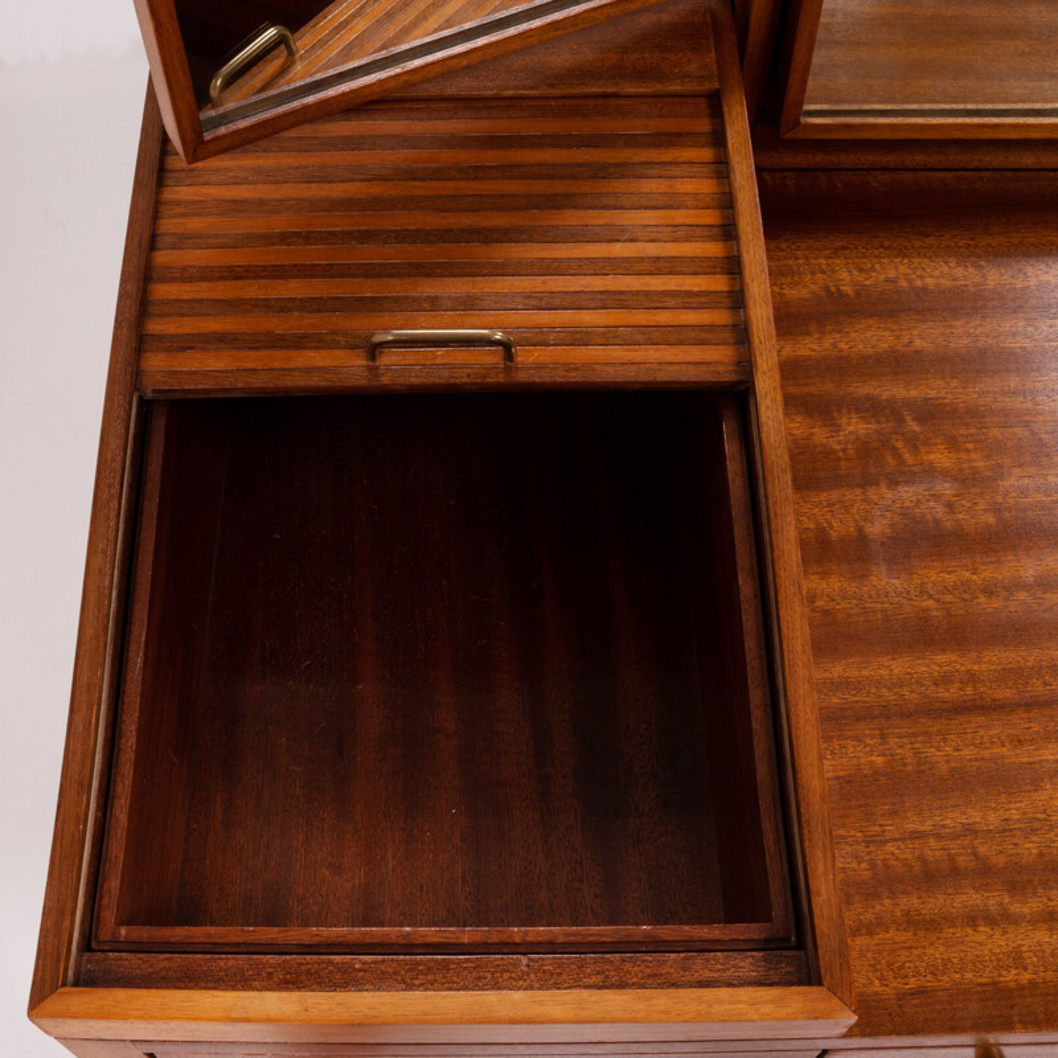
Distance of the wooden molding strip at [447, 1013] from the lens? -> around 34.0 in
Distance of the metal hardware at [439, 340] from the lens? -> around 38.8 in
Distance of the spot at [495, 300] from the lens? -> around 39.5 in
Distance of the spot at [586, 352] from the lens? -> around 39.1 in
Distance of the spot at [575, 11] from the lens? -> around 40.3 in
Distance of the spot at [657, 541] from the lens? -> around 47.7 in
